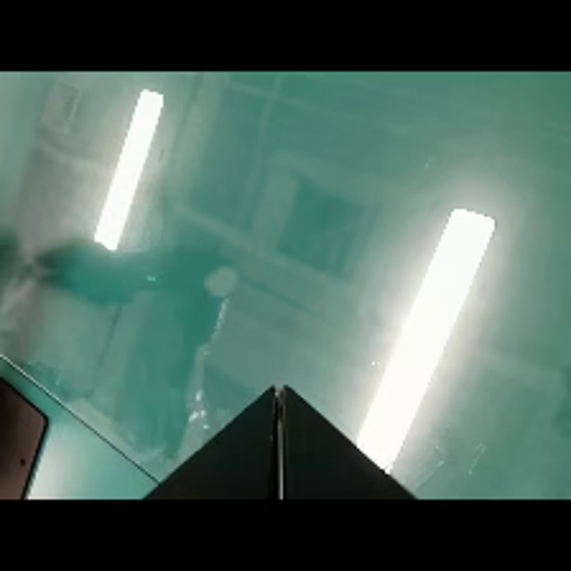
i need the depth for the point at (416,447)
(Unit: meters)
approximately 0.379 meters
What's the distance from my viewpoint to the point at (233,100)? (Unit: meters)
approximately 0.471 meters
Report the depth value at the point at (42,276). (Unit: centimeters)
approximately 60.9 centimeters
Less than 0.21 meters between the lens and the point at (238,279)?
no
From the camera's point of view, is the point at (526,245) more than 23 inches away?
no
